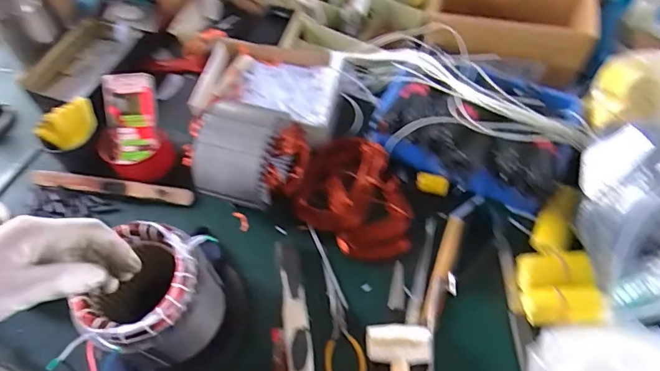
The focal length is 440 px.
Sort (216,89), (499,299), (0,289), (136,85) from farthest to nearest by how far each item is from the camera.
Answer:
1. (216,89)
2. (136,85)
3. (499,299)
4. (0,289)

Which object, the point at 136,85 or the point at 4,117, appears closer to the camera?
the point at 136,85

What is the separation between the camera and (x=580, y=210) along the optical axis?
62.5 centimetres

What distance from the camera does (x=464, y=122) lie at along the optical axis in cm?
67.6

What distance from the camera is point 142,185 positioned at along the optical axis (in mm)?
759

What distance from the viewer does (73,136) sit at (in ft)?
2.643

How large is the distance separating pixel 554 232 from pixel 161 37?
83.0 cm

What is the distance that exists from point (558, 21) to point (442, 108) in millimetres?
359

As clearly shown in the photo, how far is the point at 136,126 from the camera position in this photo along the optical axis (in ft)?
2.535

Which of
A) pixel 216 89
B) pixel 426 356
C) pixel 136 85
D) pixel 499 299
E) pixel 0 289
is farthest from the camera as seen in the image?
pixel 216 89

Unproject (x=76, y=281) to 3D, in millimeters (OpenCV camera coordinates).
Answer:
(-189, 71, 330)

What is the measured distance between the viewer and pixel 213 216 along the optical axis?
75.0 cm

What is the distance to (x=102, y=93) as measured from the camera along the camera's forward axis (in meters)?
0.766

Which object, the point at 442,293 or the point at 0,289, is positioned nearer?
the point at 0,289

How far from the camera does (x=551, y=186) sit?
2.061ft

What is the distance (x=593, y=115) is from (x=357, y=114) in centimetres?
37.9

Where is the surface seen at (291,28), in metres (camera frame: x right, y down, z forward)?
(-0.082, -0.333, 0.940)

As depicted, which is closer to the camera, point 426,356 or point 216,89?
point 426,356

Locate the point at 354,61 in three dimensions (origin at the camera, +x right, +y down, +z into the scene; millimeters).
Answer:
(49, -248, 885)

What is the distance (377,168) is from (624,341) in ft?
1.333

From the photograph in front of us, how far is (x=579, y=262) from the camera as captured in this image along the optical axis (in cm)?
63.8

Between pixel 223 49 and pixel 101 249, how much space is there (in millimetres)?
622

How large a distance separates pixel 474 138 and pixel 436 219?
14.7 centimetres
